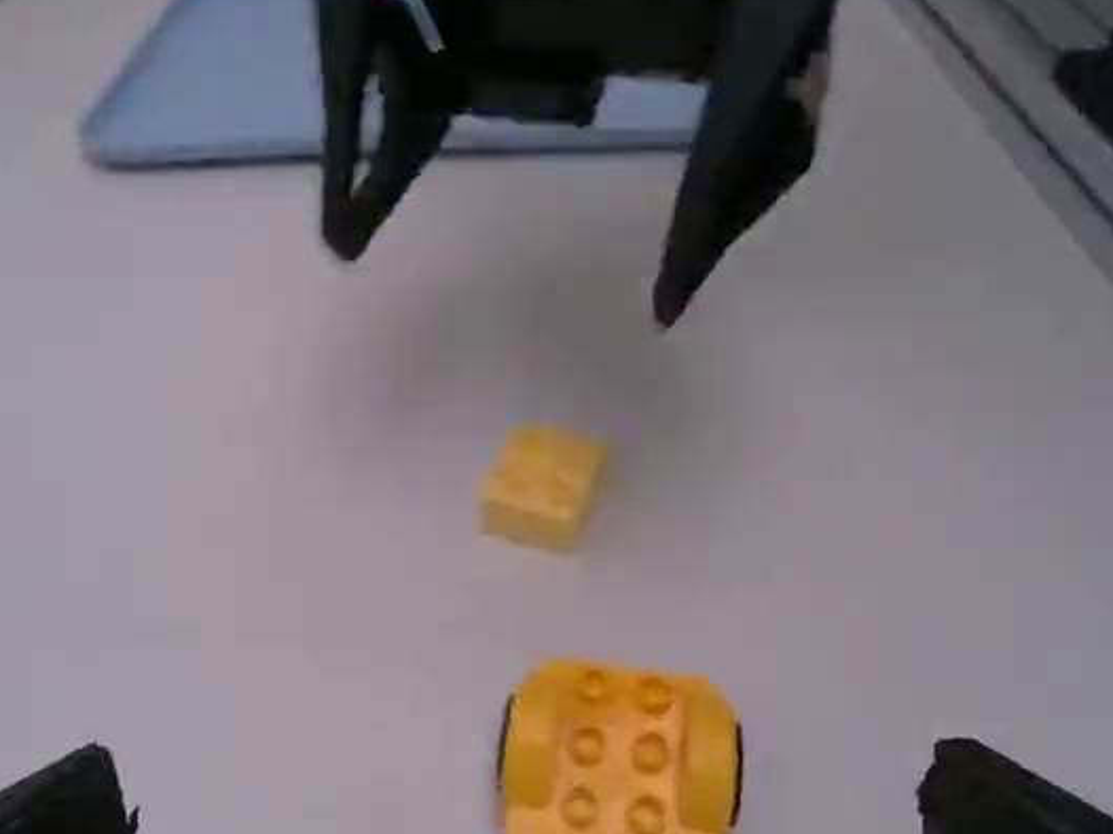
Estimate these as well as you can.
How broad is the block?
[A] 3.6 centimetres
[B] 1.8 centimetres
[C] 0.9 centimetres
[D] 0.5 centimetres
A
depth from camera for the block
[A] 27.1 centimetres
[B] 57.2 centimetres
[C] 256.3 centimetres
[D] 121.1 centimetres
A
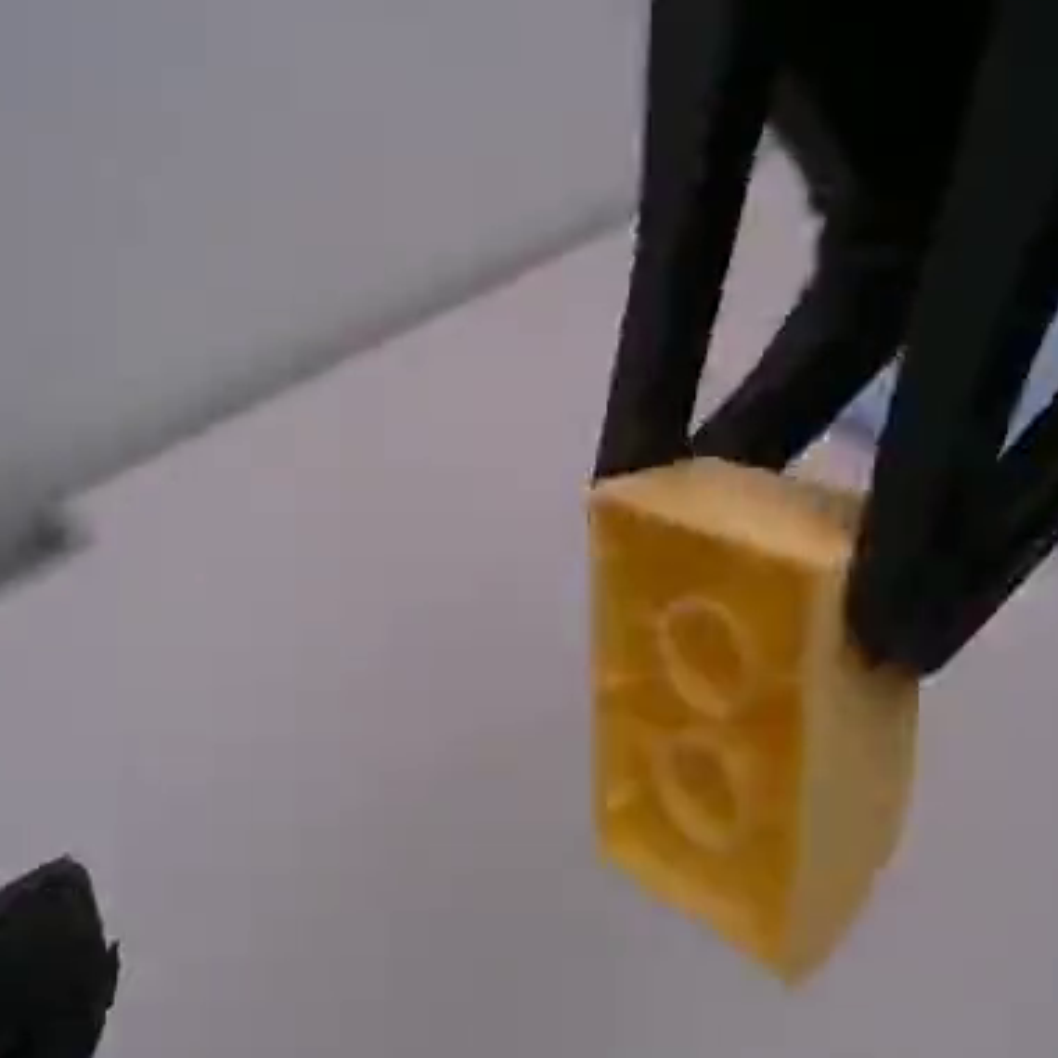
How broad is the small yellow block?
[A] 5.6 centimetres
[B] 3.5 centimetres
B
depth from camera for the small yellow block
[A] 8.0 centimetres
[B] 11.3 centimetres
B
